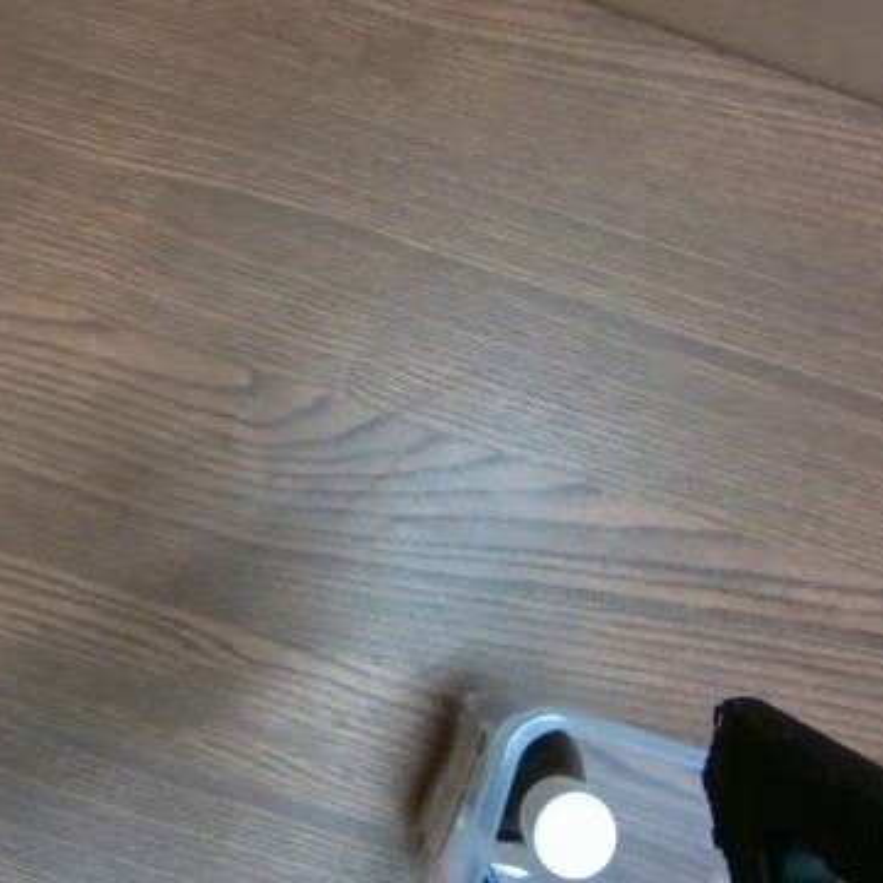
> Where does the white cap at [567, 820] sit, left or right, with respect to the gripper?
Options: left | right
right
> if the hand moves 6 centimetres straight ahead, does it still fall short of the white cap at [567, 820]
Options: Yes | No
Yes
